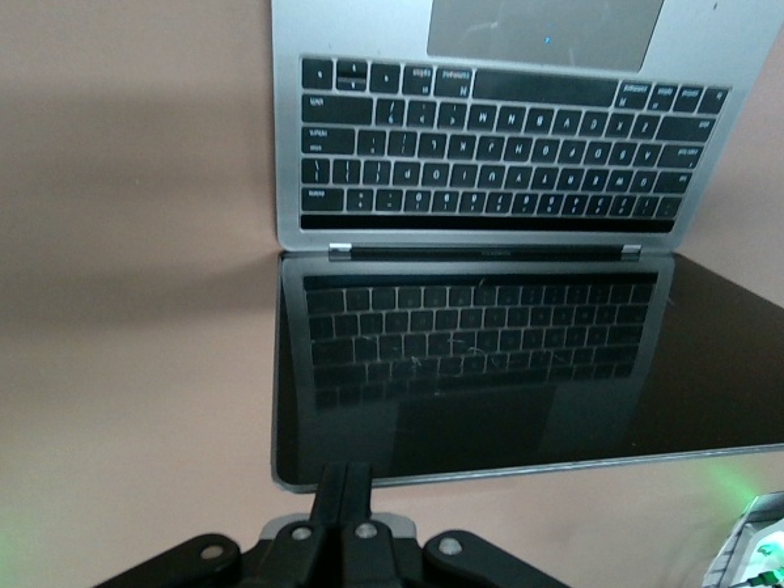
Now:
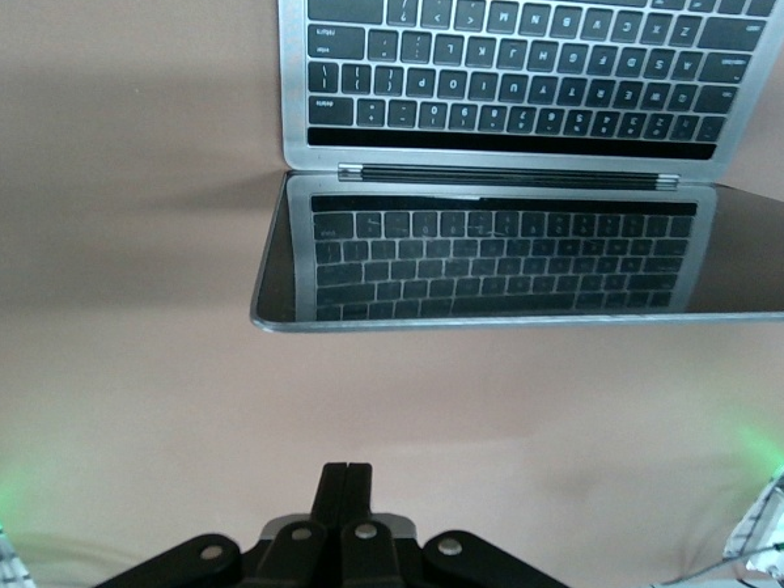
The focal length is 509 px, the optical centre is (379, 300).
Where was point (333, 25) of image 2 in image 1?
[325, 127]
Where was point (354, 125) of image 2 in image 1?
[344, 211]
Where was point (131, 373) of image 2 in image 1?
[123, 444]
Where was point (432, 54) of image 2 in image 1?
[417, 149]
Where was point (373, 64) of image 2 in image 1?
[362, 159]
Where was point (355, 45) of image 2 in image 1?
[345, 143]
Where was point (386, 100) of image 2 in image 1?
[374, 189]
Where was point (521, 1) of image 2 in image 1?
[498, 105]
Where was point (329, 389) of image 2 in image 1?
hidden
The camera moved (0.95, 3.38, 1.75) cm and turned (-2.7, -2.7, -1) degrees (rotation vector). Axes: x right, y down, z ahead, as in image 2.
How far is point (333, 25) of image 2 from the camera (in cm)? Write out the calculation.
Same point in image 1: (325, 127)
Lens distortion: small
Without the rotation = (325, 127) rotated by (2.7, 2.7, 1) degrees = (352, 100)
Shift in y = 100 - 25 = 75 px
Pixels from centre = 100 - 300 = -200 px
Depth = (focal length * move down - pixels from centre * move ahead) / shift = (509 * 3.38 - (-200) * 1.75) / 75 = (1720.42 - (-350)) / 75 = 2070.42 / 75 = 27.6 cm
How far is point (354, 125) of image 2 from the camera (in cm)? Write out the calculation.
Same point in image 1: (344, 211)
Lens distortion: small
Without the rotation = (344, 211) rotated by (2.7, 2.7, 1) degrees = (370, 186)
Shift in y = 186 - 125 = 61 px
Pixels from centre = 186 - 300 = -114 px
Depth = (focal length * move down - pixels from centre * move ahead) / shift = (509 * 3.38 - (-114) * 1.75) / 61 = (1720.42 - (-199.5)) / 61 = 1919.92 / 61 = 31.5 cm
